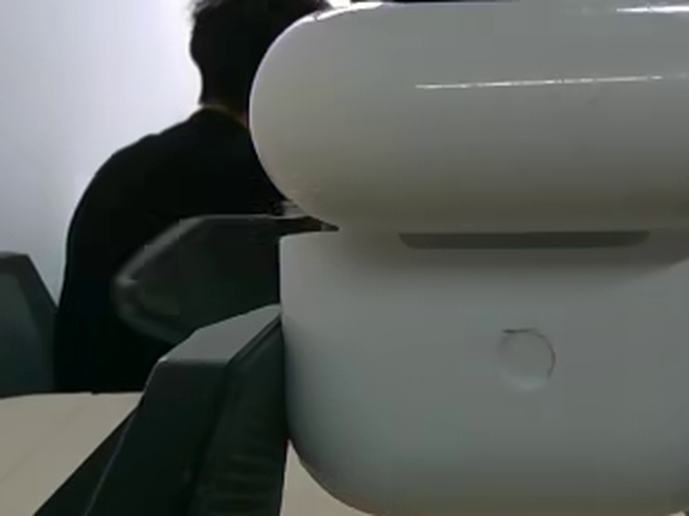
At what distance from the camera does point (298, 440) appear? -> around 0.093 metres
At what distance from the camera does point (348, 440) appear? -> around 0.089 metres
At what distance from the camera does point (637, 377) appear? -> around 0.082 metres
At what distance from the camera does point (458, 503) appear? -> around 0.089 metres
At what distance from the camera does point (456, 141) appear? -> around 0.076 metres
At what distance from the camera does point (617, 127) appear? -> around 0.073 metres
